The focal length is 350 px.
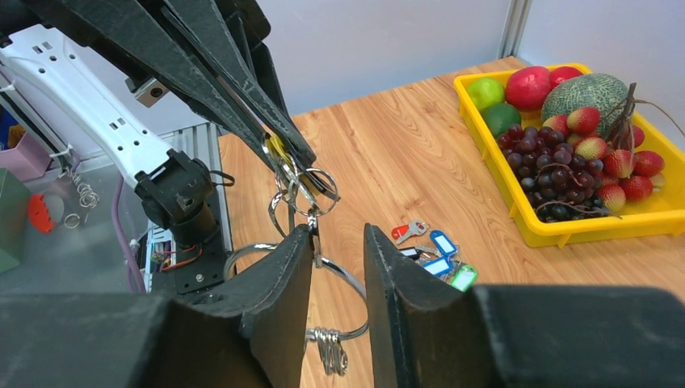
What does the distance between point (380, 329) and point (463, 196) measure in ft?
1.63

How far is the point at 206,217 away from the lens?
0.50 m

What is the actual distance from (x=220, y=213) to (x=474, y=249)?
393mm

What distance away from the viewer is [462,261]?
0.47 meters

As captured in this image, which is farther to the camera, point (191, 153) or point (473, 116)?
point (191, 153)

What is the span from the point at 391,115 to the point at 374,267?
641 mm

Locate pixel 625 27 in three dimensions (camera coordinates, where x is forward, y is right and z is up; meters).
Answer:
(0.592, 0.494, 0.284)

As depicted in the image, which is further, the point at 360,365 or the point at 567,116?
the point at 567,116

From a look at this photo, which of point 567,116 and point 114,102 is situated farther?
point 567,116

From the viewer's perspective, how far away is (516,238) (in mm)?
484

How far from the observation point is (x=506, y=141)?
50.5 centimetres

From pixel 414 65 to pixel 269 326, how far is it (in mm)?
835

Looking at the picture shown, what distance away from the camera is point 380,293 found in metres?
0.09

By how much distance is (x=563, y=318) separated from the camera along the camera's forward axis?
33mm

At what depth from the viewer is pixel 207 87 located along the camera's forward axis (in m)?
0.13

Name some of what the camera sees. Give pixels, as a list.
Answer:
- keyring (348, 279)

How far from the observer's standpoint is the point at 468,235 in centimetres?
49.6

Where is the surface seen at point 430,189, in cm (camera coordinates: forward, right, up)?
(56.3, 14.8, 0.4)
